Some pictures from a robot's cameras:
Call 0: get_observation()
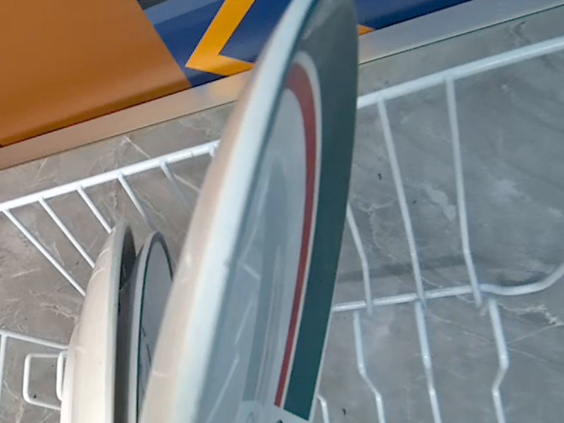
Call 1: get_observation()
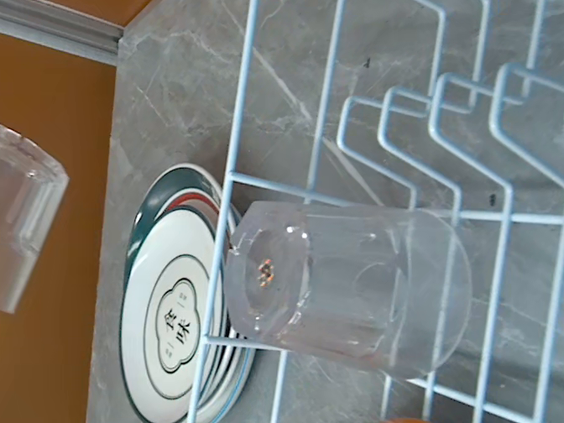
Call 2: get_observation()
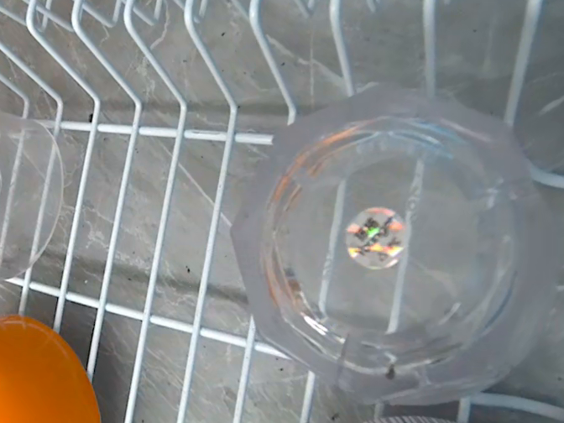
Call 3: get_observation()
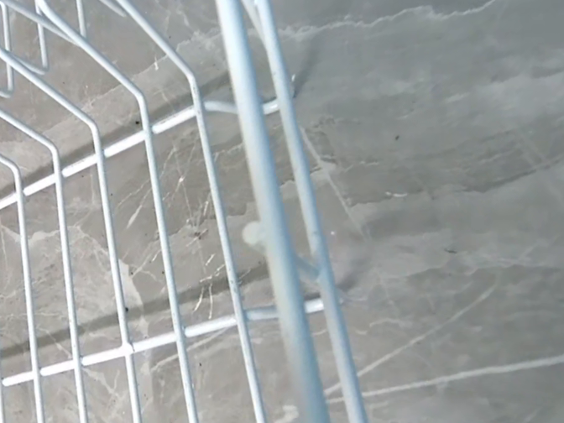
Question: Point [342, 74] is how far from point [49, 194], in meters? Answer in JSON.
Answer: {"result_m": 0.154}

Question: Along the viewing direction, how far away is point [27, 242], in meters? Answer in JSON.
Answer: {"result_m": 0.275}

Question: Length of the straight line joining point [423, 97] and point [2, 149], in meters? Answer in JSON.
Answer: {"result_m": 0.219}

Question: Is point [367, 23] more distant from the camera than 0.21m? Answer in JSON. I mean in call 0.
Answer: {"result": true}

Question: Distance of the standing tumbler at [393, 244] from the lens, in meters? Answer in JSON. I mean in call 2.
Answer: {"result_m": 0.138}

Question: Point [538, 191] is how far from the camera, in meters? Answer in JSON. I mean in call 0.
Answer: {"result_m": 0.348}

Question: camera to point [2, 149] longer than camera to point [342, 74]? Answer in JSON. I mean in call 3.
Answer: {"result": true}

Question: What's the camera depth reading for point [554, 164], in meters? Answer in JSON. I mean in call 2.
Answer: {"result_m": 0.239}

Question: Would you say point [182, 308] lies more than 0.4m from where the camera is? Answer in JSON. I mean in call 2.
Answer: {"result": false}

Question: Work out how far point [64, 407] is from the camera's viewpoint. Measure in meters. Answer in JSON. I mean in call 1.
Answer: {"result_m": 0.727}

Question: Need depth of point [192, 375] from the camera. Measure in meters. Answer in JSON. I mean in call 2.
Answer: {"result_m": 0.263}

